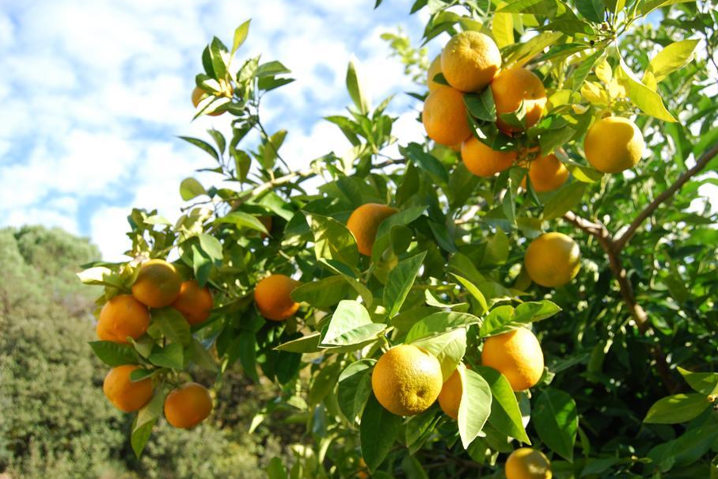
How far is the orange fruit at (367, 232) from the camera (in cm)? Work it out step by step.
Endpoints: (387, 205), (359, 252)
Physical span ≈ 7.2 cm
Span in pixels = √((387 - 359)² + (252 - 205)²) = 55 px
Focal length ≈ 590 px
Distance = focal length × physical span / span in pixels = 590 × 7.2 / 55 = 77.2 cm
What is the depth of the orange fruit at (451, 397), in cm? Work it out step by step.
Endpoints: (456, 369), (447, 415)
Physical span ≈ 4.5 cm
Span in pixels = √((456 - 447)² + (415 - 369)²) = 47 px
Distance = focal length × physical span / span in pixels = 590 × 4.5 / 47 = 56.5 cm
